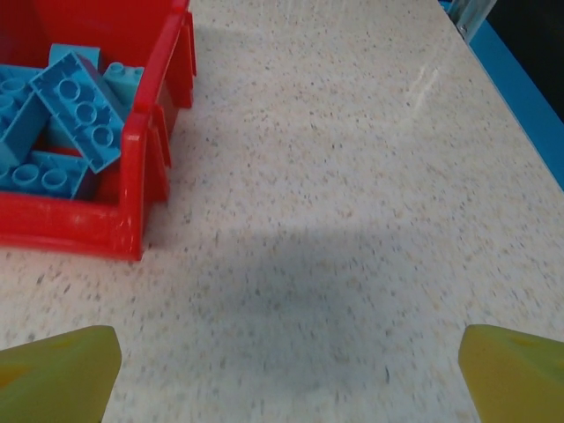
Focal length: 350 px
Estimate the distance between the camera and the blue bricks at (75, 97).
=> 0.197m
Estimate the distance between the camera and the spot at pixel (513, 352).
=> 0.073m
Estimate the distance between the camera and the red bin at (145, 150).
=> 0.162m
Estimate the distance between the camera and the spot at pixel (374, 220).
=> 0.249m
Estimate the distance between the camera and the spot at pixel (408, 117).
=> 0.314m
Estimate the distance between the camera and the spot at pixel (248, 189).
=> 0.245m
Of the spot at pixel (83, 367) and the spot at pixel (526, 58), which is a longer way from the camera?
=> the spot at pixel (526, 58)
How distant is the blue bricks at (75, 97) from the spot at pixel (408, 117)?
=> 0.263m
